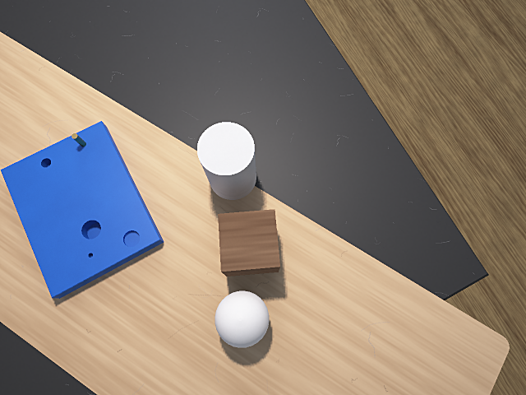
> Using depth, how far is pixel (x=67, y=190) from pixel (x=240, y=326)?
about 19.5 centimeters
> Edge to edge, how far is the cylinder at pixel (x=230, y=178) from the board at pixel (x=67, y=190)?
about 6.0 centimeters
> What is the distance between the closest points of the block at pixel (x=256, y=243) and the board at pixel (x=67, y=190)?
about 5.3 centimeters
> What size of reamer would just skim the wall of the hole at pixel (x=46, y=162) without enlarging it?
about 0.9 centimeters
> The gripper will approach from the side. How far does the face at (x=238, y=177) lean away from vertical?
about 0 deg
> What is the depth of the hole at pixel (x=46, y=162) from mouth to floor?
about 1.1 centimeters
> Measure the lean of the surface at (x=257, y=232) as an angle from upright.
about 90 deg
